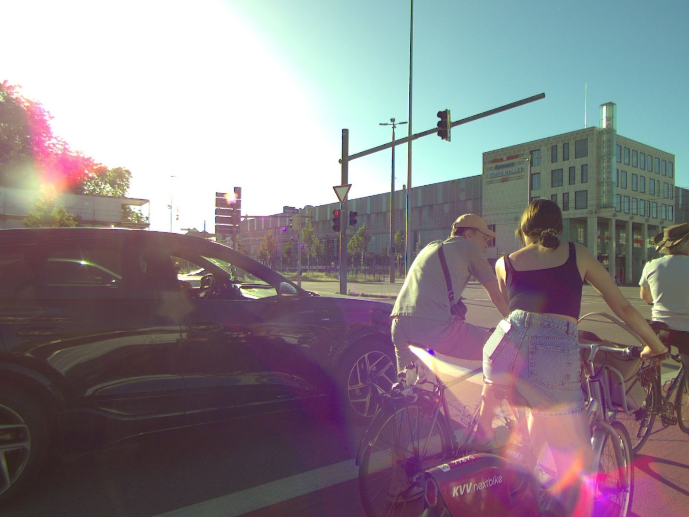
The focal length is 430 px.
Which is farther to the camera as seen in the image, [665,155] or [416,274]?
[665,155]

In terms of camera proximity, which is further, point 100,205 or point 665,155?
point 665,155

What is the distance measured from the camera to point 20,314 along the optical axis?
7.98 feet

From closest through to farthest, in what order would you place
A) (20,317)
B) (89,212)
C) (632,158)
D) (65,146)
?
(20,317), (89,212), (65,146), (632,158)

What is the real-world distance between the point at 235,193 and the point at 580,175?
52.5 meters

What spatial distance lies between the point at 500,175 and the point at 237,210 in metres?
52.8

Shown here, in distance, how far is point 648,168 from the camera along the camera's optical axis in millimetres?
72536

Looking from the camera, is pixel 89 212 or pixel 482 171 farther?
pixel 482 171

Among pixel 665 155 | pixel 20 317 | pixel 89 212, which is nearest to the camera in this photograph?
pixel 20 317

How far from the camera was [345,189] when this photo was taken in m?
16.2

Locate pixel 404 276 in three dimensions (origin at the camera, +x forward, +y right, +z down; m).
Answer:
(2.63, 0.36, 0.10)

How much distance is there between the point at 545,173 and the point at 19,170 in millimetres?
69563

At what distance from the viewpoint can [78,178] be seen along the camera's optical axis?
6285 centimetres

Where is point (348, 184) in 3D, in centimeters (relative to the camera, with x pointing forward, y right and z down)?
(1621, 13, -266)

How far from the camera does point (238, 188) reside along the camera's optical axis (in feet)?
108

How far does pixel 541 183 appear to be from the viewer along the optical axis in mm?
67256

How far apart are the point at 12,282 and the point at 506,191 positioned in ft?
247

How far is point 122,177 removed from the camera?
6242cm

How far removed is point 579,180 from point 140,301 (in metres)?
70.2

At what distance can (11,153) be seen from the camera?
49.2m

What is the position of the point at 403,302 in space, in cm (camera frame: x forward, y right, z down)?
(255, 34, 25)

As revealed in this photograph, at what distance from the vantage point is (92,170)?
214 ft

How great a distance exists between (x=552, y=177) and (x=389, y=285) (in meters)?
71.7
